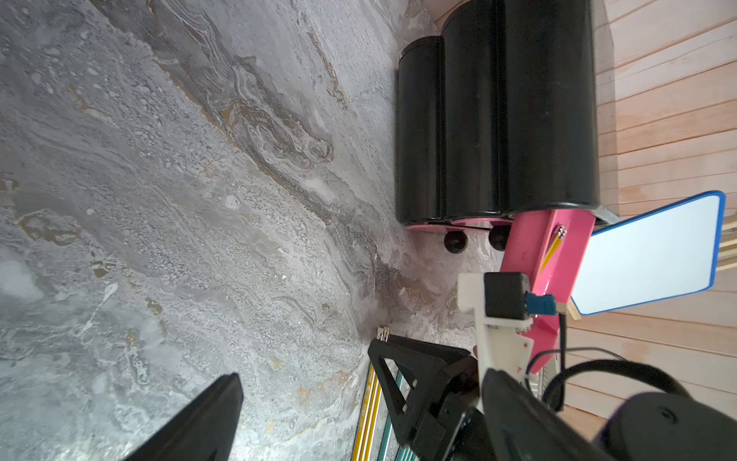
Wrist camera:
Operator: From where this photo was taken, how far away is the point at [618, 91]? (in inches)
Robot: 17.3 in
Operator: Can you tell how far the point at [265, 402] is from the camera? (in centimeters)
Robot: 20.9 cm
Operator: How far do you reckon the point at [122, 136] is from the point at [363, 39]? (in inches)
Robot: 9.9 in
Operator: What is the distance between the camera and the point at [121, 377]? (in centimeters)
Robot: 15.4 cm
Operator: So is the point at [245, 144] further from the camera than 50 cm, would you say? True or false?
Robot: false
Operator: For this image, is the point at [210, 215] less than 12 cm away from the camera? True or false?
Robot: false
